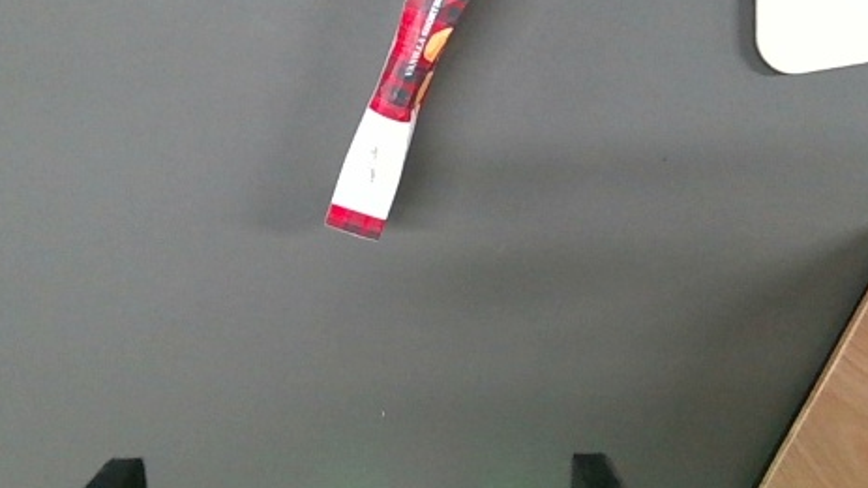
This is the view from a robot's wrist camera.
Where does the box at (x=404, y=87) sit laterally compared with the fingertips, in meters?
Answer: 0.01 meters right
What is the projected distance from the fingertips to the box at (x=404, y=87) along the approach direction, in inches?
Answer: Approx. 16 inches
